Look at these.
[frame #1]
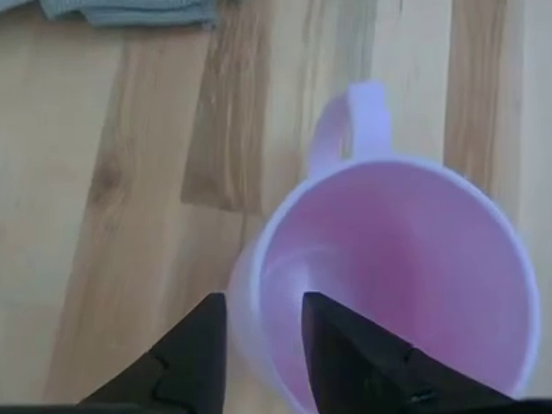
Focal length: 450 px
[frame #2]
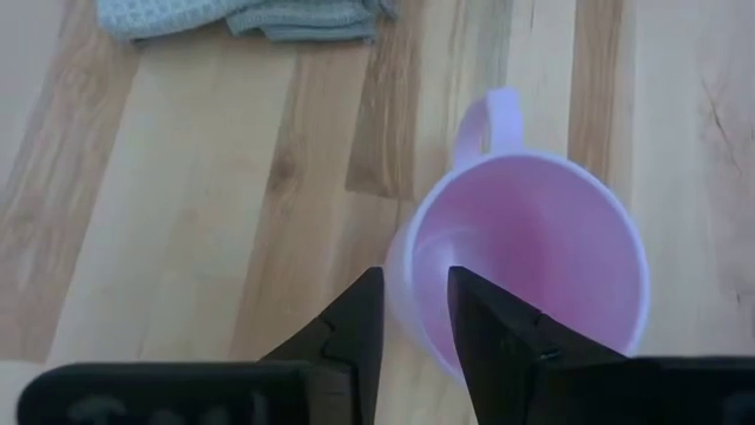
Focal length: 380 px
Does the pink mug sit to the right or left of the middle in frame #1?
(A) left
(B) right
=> (B) right
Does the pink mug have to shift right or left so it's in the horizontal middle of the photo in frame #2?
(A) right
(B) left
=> (B) left
